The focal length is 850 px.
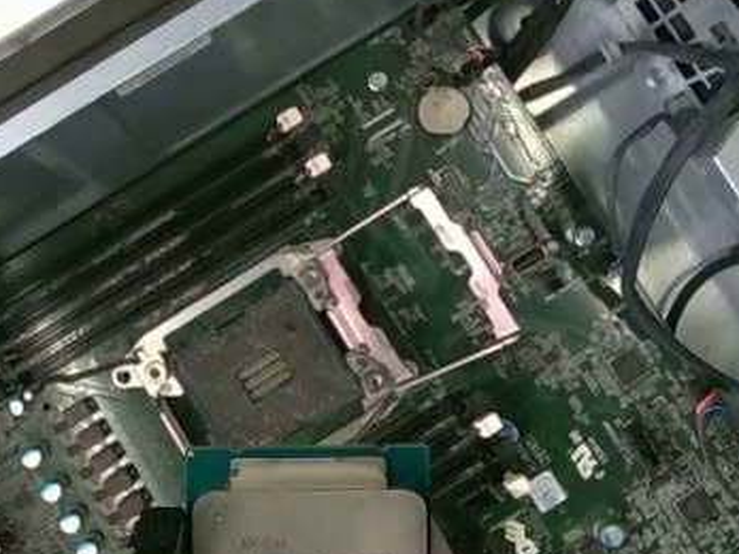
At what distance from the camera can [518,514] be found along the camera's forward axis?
1.113ft

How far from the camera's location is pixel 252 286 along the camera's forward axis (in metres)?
0.326

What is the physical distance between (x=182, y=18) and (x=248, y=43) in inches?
2.73

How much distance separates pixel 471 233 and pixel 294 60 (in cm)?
9.3

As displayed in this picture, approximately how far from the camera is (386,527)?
158 mm

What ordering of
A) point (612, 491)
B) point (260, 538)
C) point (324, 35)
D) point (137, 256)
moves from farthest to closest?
1. point (612, 491)
2. point (137, 256)
3. point (324, 35)
4. point (260, 538)

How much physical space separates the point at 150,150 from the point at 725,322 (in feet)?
0.785

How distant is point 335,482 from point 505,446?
0.170 m

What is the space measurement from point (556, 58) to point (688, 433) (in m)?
0.158

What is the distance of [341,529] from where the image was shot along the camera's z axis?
157 mm

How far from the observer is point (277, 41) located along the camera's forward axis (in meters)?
0.265

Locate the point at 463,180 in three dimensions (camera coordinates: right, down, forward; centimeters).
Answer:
(3.6, -3.8, 33.8)

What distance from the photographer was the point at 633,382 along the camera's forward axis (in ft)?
1.133

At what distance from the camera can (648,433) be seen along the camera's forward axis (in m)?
0.345

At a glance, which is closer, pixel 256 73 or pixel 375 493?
pixel 375 493

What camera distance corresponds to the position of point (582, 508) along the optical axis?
1.124 ft

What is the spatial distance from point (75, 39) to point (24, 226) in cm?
15.5

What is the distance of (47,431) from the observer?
1.046 feet

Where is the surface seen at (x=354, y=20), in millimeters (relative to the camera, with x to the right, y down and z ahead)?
(-5, -94, 305)

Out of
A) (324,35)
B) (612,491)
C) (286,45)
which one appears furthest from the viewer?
(612,491)

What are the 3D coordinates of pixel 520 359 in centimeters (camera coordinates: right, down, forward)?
(5.7, 3.1, 34.0)

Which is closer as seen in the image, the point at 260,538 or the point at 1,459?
the point at 260,538

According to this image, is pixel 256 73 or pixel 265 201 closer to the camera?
pixel 256 73
